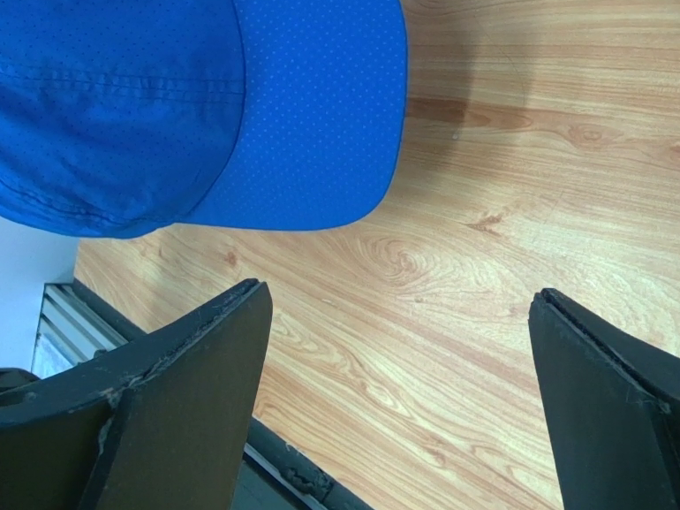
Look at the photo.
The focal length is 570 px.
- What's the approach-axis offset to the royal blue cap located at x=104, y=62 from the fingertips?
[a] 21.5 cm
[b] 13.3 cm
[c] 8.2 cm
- [b] 13.3 cm
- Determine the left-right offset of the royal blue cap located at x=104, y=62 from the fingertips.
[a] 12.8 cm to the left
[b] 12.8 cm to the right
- [a] 12.8 cm to the left
